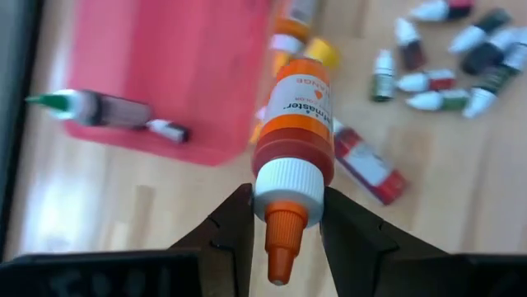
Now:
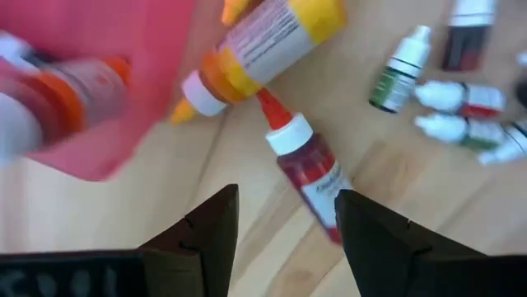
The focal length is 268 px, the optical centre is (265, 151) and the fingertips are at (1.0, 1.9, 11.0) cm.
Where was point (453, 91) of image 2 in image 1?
[419, 77]
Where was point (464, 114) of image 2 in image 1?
[434, 88]
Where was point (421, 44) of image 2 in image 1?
[387, 58]
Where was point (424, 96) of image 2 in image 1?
[404, 86]
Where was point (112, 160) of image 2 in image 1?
[222, 155]
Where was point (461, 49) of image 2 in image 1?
[412, 55]
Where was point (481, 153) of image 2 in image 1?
[462, 110]
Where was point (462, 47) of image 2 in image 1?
[412, 53]
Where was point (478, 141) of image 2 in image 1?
[454, 102]
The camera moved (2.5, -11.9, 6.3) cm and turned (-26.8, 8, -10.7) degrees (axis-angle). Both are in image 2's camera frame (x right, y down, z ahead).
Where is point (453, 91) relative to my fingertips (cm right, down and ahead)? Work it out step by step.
In image 1: (419, 77)
Lens distortion: small
Corrected for the turn = (419, 77) rotated by (26.8, -8, 10.7) degrees = (428, -40)
Disparity in y = -40 − 91 = -131 px
Pixels from centre = -40 − 151 = -191 px
Depth = (focal length × move down − pixels from centre × move ahead) ÷ disparity = (268 × (-11.9) − (-191) × 6.3) ÷ (-131) = (-3189.2 − (-1203.3)) ÷ (-131) = -1985.9 ÷ (-131) = 15.2 cm
Right of the camera = (x − centre x) × depth ÷ focal length = (453 − 265) × 15.2 ÷ 268 = 10.7 cm
Down from the camera = (y − centre y) × depth ÷ focal length = (91 − 151) × 15.2 ÷ 268 = -3.4 cm
From the fingertips = (right, down, depth) − fingertips = (10.7, -3.4, 15.2) − (1.0, 1.9, 11.0) = (9.7, -5.3, 4.2) cm
Between the fingers? no
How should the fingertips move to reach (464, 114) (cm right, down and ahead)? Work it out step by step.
In image 1: (434, 88)
Lens distortion: small
Corrected for the turn = (434, 88) rotated by (26.8, -8, 10.7) degrees = (437, -21)
Disparity in y = -21 − 114 = -135 px
Pixels from centre = -21 − 151 = -172 px
Depth = (focal length × move down − pixels from centre × move ahead) ÷ disparity = (268 × (-11.9) − (-172) × 6.3) ÷ (-135) = (-3189.2 − (-1083.6)) ÷ (-135) = -2105.6 ÷ (-135) = 15.6 cm
Right of the camera = (x − centre x) × depth ÷ focal length = (464 − 265) × 15.6 ÷ 268 = 11.6 cm
Down from the camera = (y − centre y) × depth ÷ focal length = (114 − 151) × 15.6 ÷ 268 = -2.2 cm
From the fingertips = (right, down, depth) − fingertips = (11.6, -2.2, 15.6) − (1.0, 1.9, 11.0) = (10.6, -4.1, 4.6) cm
Between the fingers? no
